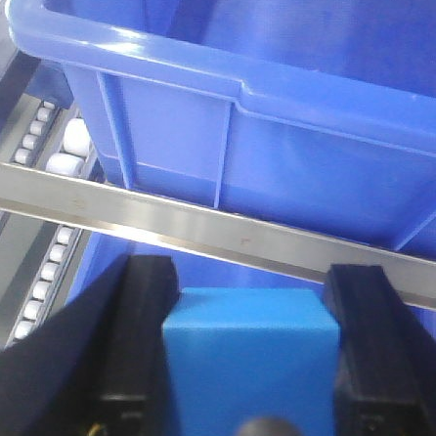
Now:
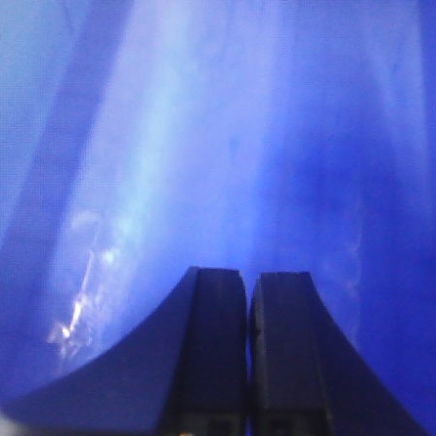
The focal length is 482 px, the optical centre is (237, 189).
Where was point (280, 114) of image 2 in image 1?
[364, 0]
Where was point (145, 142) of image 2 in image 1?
[259, 8]
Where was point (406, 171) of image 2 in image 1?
out of view
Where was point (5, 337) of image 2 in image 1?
hidden
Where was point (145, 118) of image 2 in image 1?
out of view
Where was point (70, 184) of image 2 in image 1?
[205, 30]
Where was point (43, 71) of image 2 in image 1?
out of view
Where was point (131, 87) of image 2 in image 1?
out of view
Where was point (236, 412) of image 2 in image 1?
on the gripper
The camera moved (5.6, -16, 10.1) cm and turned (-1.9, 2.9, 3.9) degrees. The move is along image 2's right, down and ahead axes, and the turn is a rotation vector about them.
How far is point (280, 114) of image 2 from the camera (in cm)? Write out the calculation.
Same point in image 1: (364, 0)
Lens distortion: small
Without the rotation = (364, 0) rotated by (1.9, -2.9, -3.9) degrees = (326, -24)
Disparity in y = -24 - 114 = -138 px
Pixels from centre = -24 - 189 = -213 px
Depth = (focal length * move down - pixels from centre * move ahead) / disparity = (482 * (-16) - (-213) * 10.1) / (-138) = (-7712 - (-2151.3)) / (-138) = -5560.7 / (-138) = 40.3 cm
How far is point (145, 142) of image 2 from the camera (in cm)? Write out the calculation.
Same point in image 1: (259, 8)
Lens distortion: small
Without the rotation = (259, 8) rotated by (1.9, -2.9, -3.9) degrees = (222, -11)
Disparity in y = -11 - 142 = -153 px
Pixels from centre = -11 - 189 = -200 px
Depth = (focal length * move down - pixels from centre * move ahead) / disparity = (482 * (-16) - (-200) * 10.1) / (-153) = (-7712 - (-2020)) / (-153) = -5692 / (-153) = 37.2 cm
